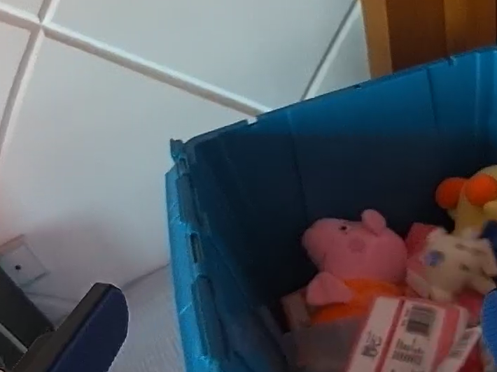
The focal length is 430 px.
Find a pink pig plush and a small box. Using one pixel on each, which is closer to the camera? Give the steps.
Pink pig plush: at (347, 250), depth ≈ 46.1 cm
Small box: at (405, 338), depth ≈ 31.1 cm
Compare the depths: 31.1 < 46.1
Answer: small box
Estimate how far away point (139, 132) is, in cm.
58.3
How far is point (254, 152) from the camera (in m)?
0.445
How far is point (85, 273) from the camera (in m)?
0.625
